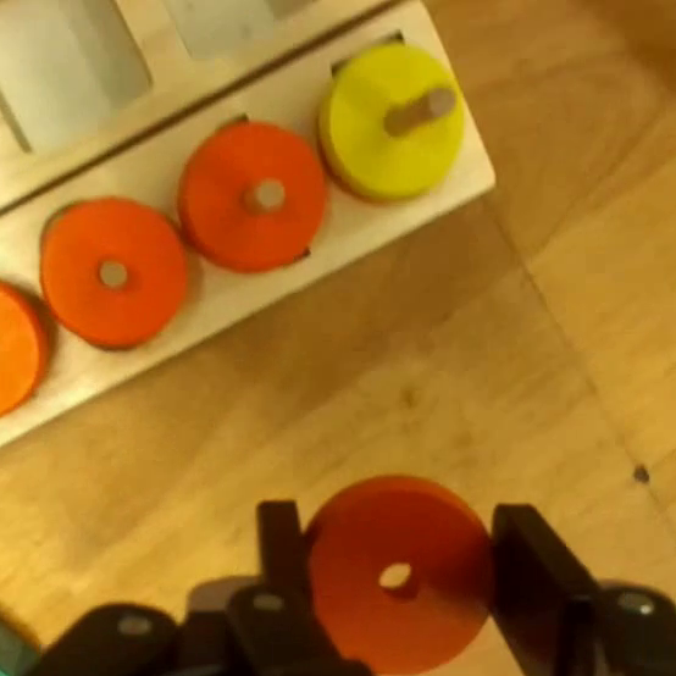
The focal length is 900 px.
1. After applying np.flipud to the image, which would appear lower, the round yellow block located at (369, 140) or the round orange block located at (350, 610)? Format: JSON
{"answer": "the round yellow block"}
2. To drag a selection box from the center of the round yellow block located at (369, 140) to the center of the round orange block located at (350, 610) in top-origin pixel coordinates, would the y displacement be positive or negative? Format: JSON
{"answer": "positive"}
